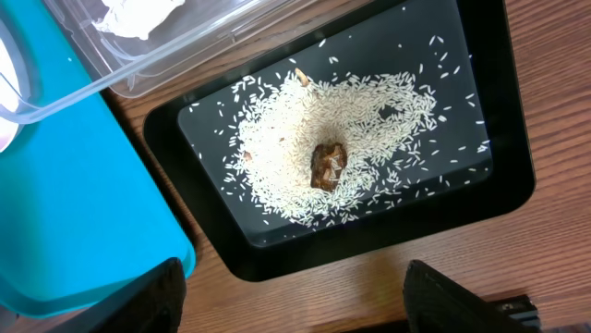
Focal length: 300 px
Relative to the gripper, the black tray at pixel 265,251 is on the left.
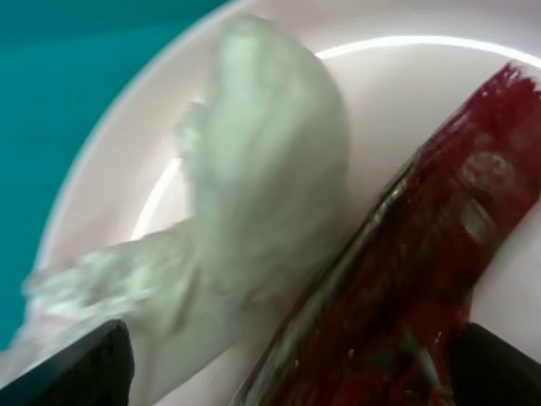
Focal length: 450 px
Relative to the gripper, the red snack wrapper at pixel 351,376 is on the right.
